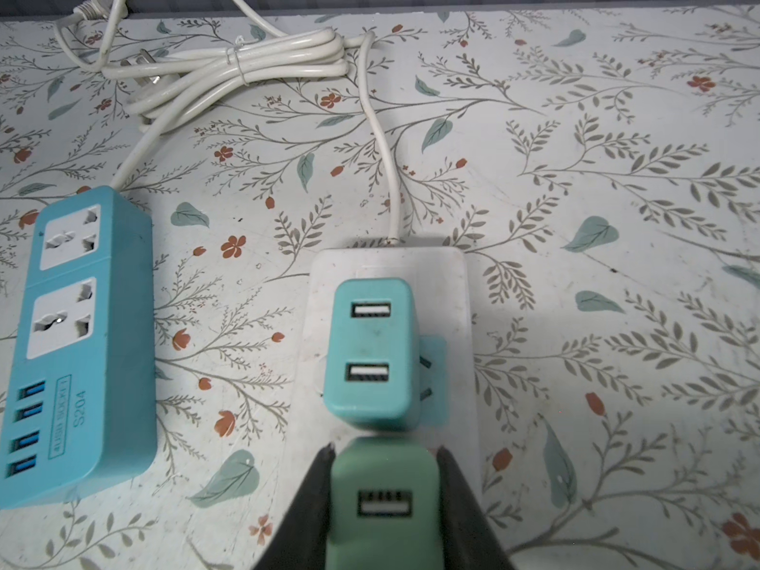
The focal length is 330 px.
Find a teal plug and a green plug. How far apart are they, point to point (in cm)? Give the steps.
Teal plug: at (373, 358), depth ≈ 9.4 cm
Green plug: at (386, 535), depth ≈ 7.3 cm
Offset across the image ≈ 3.3 cm
Depth offset = 9.4 − 7.3 = 2.1 cm
Total distance = √(offset across the image² + depth offset²) = √(3.3² + 2.1²) = 3.9 cm
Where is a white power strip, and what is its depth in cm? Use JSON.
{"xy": [430, 268], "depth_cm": 15.5}
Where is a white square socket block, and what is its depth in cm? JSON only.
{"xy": [64, 308], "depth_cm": 16.9}
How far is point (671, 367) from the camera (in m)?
0.15
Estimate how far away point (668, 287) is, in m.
0.17
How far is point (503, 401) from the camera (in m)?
0.16
